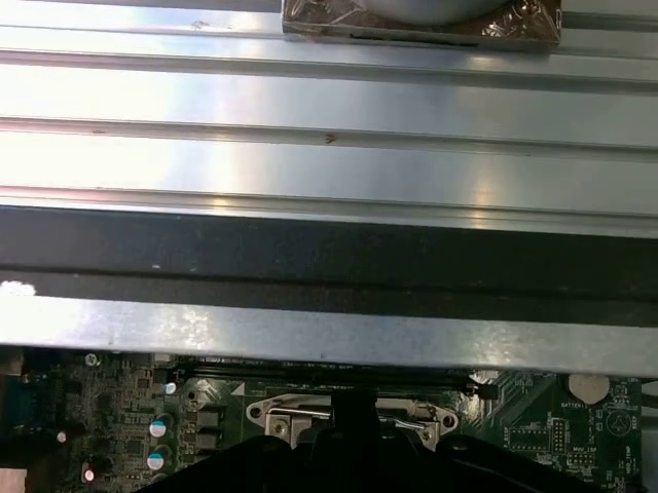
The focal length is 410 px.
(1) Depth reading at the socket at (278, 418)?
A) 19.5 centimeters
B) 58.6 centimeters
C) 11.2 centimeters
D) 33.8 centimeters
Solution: A
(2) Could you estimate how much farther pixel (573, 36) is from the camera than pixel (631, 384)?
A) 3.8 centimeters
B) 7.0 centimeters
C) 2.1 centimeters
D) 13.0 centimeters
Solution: A
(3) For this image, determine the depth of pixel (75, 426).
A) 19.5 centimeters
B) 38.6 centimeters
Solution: A
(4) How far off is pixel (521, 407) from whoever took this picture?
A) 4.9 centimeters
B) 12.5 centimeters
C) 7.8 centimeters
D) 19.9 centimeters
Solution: D
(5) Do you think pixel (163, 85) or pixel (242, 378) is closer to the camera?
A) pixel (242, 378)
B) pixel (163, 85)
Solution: A
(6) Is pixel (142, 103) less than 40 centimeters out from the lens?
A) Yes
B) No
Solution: A
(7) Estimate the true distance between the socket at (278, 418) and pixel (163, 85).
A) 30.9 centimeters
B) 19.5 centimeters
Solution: B
